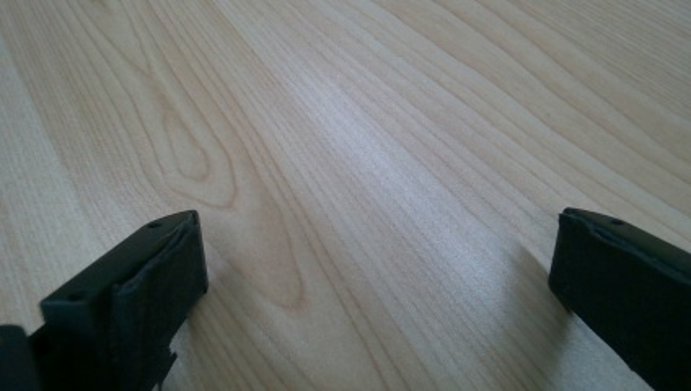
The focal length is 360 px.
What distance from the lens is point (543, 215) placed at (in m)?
0.10

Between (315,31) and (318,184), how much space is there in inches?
2.76

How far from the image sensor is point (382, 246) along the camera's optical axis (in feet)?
0.33

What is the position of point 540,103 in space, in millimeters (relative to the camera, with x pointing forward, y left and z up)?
(124, -69, 32)

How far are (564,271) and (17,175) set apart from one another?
6.21 inches

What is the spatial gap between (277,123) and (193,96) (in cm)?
3.3

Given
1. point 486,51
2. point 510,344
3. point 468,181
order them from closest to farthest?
1. point 510,344
2. point 468,181
3. point 486,51

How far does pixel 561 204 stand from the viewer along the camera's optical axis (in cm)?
10.6

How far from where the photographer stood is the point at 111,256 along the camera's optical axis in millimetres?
60

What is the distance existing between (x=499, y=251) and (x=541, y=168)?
0.03 metres

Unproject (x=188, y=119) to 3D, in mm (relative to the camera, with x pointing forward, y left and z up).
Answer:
(121, 54, 26)

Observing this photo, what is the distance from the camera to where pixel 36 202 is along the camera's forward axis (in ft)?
0.35

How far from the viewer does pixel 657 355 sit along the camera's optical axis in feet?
0.20

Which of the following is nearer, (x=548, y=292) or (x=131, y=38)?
(x=548, y=292)

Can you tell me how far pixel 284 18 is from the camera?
145 mm

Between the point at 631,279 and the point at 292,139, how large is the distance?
0.307 ft

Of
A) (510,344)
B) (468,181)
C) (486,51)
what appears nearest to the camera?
(510,344)

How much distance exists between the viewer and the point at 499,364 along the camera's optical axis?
0.283 feet

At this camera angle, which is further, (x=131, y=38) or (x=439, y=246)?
(x=131, y=38)

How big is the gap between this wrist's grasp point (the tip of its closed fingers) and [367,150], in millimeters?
21

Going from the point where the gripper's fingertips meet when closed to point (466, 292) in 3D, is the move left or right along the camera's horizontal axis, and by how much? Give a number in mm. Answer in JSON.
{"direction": "right", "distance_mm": 24}

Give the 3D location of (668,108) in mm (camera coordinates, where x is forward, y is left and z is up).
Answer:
(123, -113, 30)

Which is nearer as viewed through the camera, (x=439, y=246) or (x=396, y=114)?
(x=439, y=246)

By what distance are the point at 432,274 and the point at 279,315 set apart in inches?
1.66

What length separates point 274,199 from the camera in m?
0.11

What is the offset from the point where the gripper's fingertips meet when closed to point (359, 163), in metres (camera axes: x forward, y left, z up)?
(0.000, 0.004, 0.017)

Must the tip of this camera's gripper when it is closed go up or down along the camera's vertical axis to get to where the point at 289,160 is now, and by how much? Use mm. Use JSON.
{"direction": "up", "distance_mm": 18}
